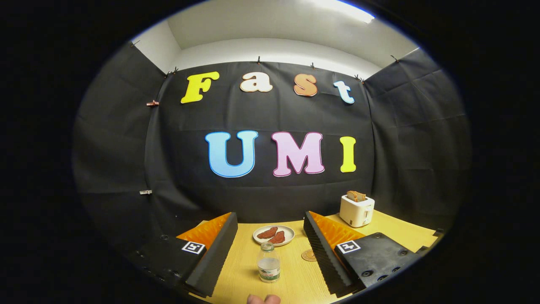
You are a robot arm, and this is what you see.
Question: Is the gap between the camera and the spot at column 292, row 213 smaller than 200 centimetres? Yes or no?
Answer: Yes.

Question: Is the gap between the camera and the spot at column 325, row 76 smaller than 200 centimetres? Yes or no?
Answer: Yes.

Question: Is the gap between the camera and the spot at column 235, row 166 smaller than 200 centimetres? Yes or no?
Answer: Yes.

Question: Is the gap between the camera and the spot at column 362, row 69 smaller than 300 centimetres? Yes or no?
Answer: Yes.

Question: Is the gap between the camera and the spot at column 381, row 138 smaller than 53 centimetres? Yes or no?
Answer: No.

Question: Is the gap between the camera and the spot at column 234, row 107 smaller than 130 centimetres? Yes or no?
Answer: Yes.

